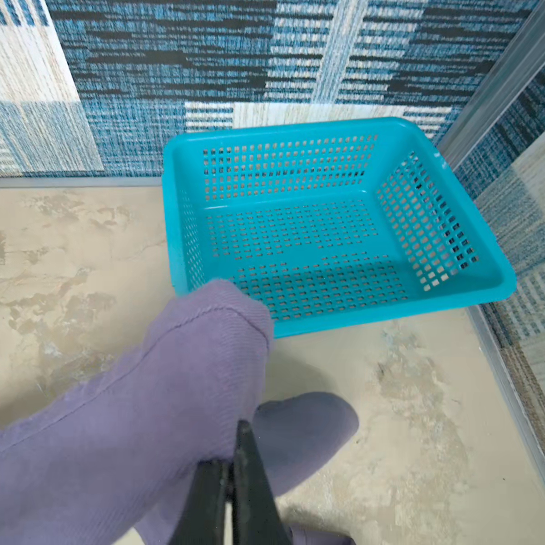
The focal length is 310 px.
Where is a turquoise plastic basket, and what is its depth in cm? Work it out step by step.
Pixel: (172, 213)
Endpoints: (167, 242), (479, 212)
Span in pixels = sqrt((479 - 167)^2 + (242 - 212)^2) = 313 px
Real span ≈ 36.1 cm
Depth = focal length * real span / span in pixels = 310 * 36.1 / 313 = 35.8 cm
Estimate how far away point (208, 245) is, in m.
0.44
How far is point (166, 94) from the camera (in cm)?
42.3
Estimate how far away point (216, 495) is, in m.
0.07
